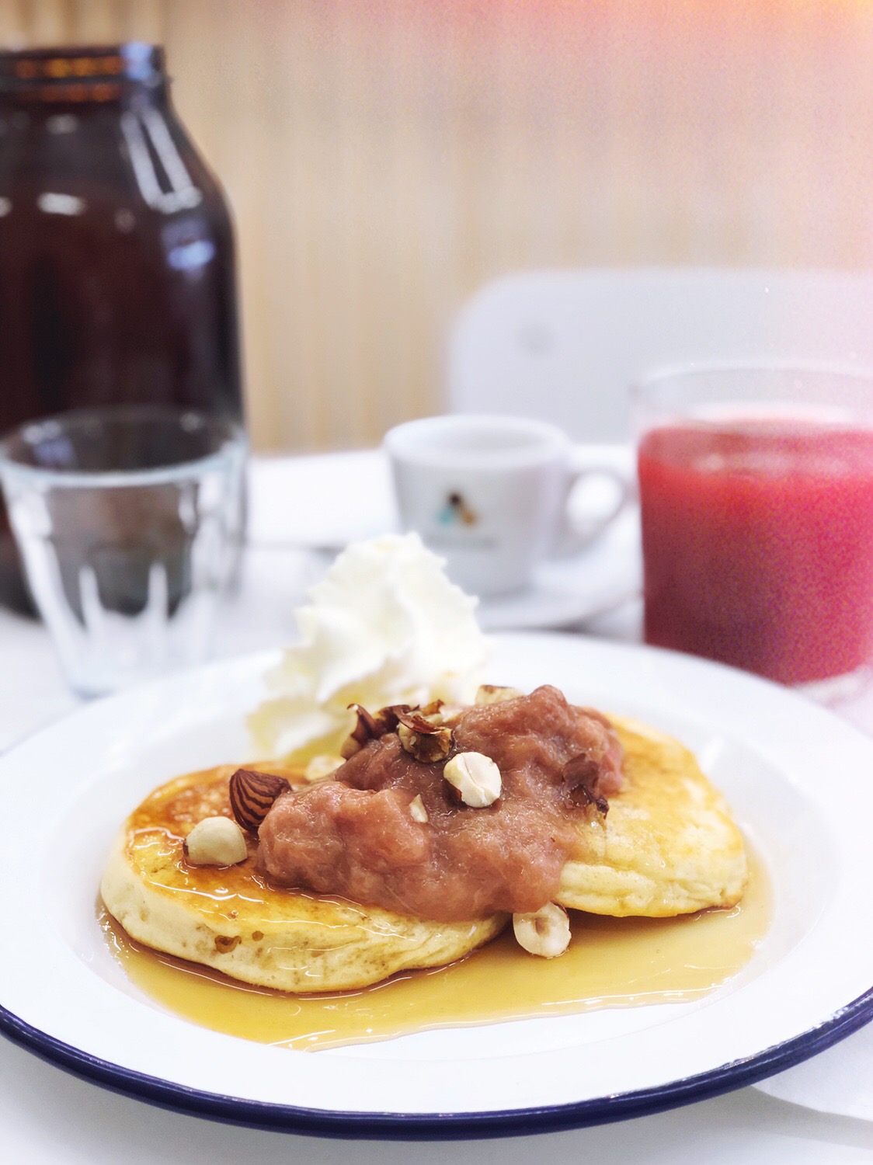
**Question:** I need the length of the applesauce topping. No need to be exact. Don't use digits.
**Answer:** nine centimetres

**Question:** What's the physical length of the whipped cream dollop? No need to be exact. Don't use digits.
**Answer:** seven centimetres

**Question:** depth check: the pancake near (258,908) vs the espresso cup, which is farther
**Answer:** the espresso cup

